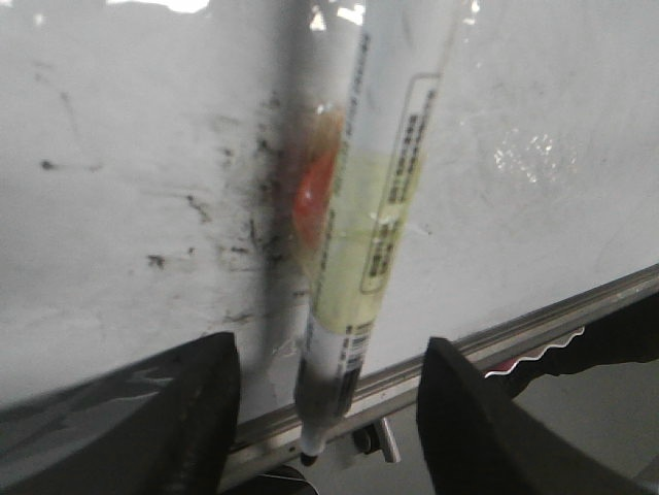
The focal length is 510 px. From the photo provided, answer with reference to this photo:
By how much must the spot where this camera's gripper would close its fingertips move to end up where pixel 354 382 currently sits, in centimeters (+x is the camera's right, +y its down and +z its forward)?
(0.6, 0.4, 0.6)

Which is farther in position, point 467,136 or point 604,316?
point 604,316

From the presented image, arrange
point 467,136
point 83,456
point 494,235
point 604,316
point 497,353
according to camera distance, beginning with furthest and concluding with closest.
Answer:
point 604,316 → point 497,353 → point 494,235 → point 467,136 → point 83,456

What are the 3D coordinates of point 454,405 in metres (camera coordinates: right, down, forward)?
(0.022, 0.032, 0.091)

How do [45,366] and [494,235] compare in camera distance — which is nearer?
[45,366]

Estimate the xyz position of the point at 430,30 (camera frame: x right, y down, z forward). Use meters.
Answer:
(0.015, -0.029, 0.076)

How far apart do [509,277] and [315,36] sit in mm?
127

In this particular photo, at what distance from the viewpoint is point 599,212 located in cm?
20.1

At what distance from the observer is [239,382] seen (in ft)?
0.37

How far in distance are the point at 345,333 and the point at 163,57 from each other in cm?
6.4

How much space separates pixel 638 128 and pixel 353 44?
0.435 ft

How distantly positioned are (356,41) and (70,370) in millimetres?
89

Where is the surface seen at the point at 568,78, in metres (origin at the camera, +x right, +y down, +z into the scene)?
(0.068, -0.042, 0.147)

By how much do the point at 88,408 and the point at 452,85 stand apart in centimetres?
11.1

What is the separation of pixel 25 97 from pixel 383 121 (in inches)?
2.16

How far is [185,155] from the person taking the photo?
0.10 m

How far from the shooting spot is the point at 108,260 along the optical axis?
0.320ft

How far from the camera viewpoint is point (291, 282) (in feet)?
0.42

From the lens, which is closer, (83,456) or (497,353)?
(83,456)

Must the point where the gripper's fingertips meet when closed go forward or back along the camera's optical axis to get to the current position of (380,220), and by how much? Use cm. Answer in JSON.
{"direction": "back", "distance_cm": 2.3}

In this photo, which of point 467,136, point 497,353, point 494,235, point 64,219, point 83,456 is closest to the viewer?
point 83,456

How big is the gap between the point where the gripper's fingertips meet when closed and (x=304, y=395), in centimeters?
1.4

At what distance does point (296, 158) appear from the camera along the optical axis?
0.359 ft

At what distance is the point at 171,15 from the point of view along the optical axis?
3.23 inches

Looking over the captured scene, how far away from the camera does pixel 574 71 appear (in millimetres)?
146

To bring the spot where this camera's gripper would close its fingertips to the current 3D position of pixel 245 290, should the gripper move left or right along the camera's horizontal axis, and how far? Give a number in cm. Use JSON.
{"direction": "left", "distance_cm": 2.0}

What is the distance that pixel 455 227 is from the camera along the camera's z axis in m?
0.15
